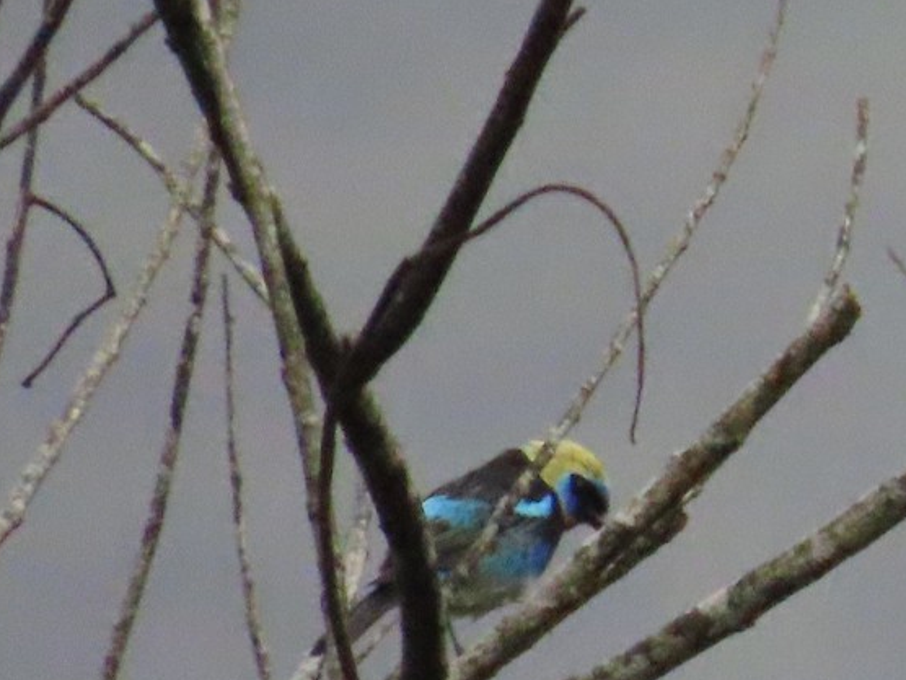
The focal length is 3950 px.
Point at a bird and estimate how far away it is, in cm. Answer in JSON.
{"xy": [512, 538], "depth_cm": 156.4}
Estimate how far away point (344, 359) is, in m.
0.69
